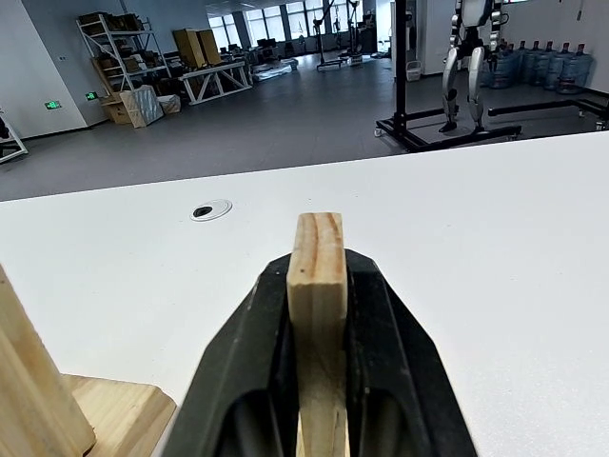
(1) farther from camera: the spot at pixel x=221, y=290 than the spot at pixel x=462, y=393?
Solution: Yep
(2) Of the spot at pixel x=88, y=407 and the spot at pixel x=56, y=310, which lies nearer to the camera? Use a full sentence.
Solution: In the comparison between the spot at pixel x=88, y=407 and the spot at pixel x=56, y=310, the closer to the camera is the spot at pixel x=88, y=407.
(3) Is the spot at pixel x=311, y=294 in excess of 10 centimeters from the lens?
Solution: Nope
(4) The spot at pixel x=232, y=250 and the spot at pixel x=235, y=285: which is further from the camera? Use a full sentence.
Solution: Out of the spot at pixel x=232, y=250 and the spot at pixel x=235, y=285, the one further from the camera is the spot at pixel x=232, y=250.
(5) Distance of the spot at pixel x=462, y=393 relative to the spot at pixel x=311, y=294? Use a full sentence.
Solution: The 3D distance between the spot at pixel x=311, y=294 and the spot at pixel x=462, y=393 comes to 16.0 centimeters.
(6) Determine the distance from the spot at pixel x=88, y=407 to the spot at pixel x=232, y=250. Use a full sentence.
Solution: The estimated distance from the spot at pixel x=232, y=250 to the spot at pixel x=88, y=407 is 18.5 centimeters.
